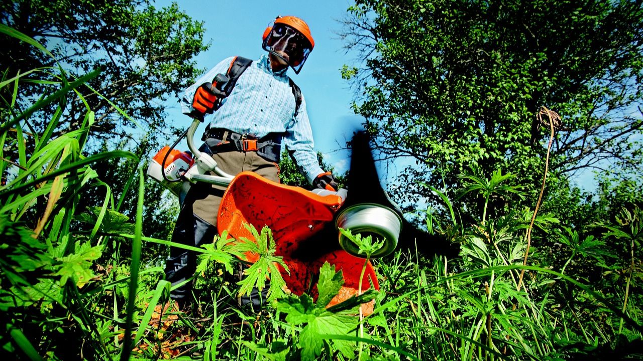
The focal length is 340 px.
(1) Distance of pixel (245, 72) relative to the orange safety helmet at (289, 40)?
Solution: roughly 1.1 ft
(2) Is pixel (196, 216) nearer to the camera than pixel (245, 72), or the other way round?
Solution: pixel (196, 216)
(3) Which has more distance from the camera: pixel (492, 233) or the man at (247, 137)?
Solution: the man at (247, 137)
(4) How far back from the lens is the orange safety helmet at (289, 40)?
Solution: roughly 6.8 ft
